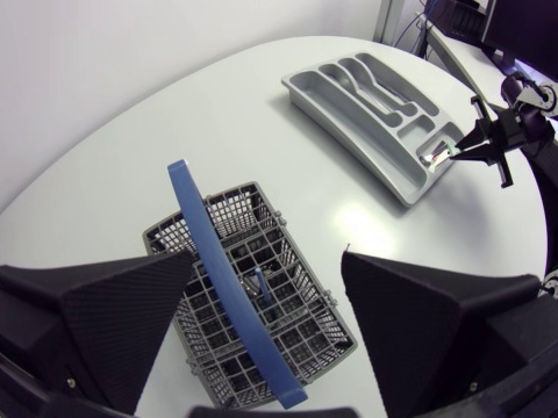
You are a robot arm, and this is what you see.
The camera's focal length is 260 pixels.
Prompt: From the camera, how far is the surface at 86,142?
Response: 19.6in

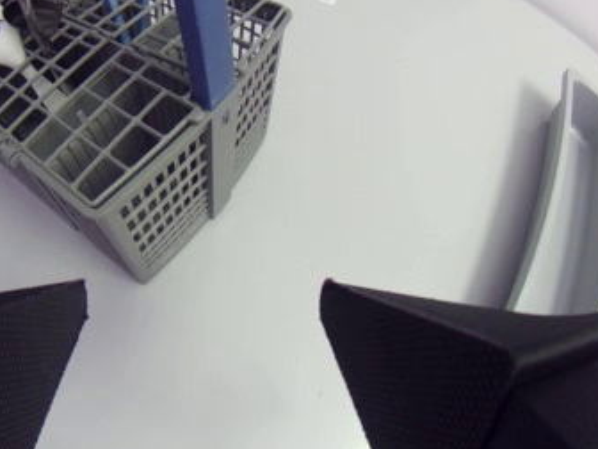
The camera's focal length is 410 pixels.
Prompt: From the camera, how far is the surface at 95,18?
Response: 6.8in

